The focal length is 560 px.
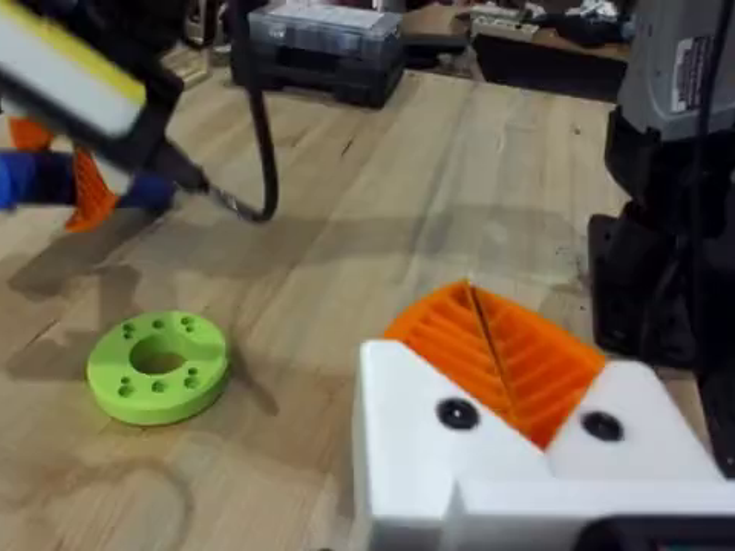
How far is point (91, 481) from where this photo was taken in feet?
0.98

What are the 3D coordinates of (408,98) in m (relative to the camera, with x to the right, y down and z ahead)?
(0.059, -0.261, 0.833)

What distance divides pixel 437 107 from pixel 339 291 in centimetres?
45.7

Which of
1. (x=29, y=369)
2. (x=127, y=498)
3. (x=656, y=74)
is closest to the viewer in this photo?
(x=127, y=498)

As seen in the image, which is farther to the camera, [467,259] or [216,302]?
[467,259]

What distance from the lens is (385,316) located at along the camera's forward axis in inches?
17.22

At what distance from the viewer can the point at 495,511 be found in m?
0.09

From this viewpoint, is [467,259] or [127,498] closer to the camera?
[127,498]

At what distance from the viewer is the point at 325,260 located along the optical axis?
48.7cm

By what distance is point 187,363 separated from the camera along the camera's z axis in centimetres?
34.8

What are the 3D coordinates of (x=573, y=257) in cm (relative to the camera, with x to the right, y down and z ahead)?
(19.1, -1.6, 53.3)

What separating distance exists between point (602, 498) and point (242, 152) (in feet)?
2.00

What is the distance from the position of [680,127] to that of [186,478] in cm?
39.1

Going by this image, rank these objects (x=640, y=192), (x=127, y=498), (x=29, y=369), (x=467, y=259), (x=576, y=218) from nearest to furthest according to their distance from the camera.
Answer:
(x=127, y=498) < (x=29, y=369) < (x=640, y=192) < (x=467, y=259) < (x=576, y=218)

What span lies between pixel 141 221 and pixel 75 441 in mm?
245

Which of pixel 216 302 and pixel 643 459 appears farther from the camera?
pixel 216 302

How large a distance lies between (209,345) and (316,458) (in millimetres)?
104

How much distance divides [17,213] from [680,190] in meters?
0.55

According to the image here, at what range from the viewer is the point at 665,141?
15.74 inches

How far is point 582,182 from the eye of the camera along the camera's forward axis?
662mm

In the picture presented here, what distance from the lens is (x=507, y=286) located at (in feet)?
1.59

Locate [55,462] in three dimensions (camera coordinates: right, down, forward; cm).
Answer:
(-17.7, 10.6, 30.4)

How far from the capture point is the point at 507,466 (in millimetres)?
106
